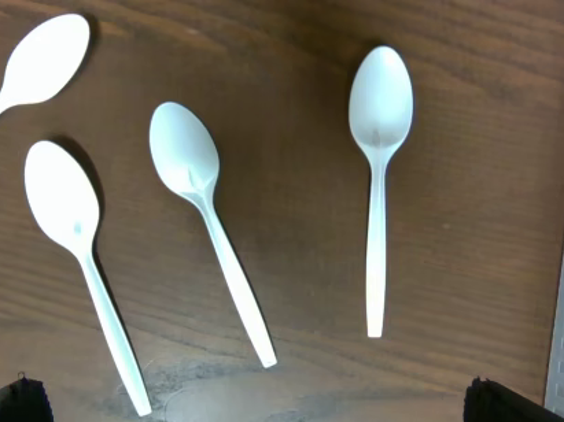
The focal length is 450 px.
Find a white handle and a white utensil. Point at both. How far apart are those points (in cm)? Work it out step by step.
White handle: at (113, 328), depth ~ 26.3 cm
White utensil: at (183, 145), depth ~ 26.2 cm
Gap in the image plane ~ 11.5 cm
Depth gap = 26.3 - 26.2 = 0.1 cm
Total distance = sqrt(gap in the image plane**2 + depth gap**2) = sqrt(11.5**2 + 0.1**2) = 11.5 cm
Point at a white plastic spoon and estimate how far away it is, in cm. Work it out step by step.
Position in the image: (380, 97)
Edges: (380, 47), (380, 336)
Size in pixels = 336 - 47 = 289 px
Physical size ~ 16.9 cm
Distance from the camera = focal length * physical size / size in pixels = 450 * 16.9 / 289 = 26.3 cm
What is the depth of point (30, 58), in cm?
25.9
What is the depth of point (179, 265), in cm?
26.6
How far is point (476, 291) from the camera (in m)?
0.267
